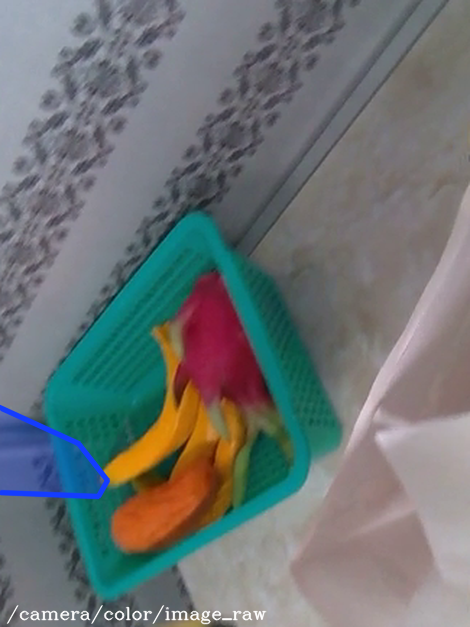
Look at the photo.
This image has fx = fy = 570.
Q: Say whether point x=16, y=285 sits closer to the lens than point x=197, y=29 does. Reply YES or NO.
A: NO
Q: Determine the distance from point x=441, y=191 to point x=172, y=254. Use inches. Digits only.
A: 9.6
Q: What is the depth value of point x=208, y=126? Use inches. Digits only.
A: 20.6
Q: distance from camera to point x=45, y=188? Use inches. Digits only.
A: 19.8
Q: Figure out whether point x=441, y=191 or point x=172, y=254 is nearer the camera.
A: point x=441, y=191
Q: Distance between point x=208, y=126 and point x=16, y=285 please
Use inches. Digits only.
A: 9.4
